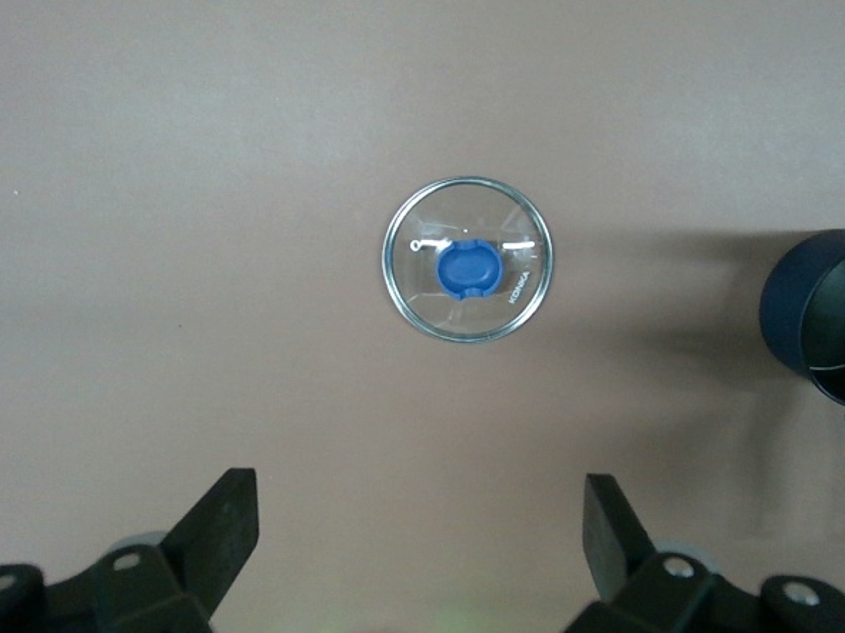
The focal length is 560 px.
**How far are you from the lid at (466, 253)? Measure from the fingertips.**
approx 370 mm

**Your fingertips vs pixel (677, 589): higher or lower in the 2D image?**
higher

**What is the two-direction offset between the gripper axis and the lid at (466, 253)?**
19 mm to the right, then 70 mm up

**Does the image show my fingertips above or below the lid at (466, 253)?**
below

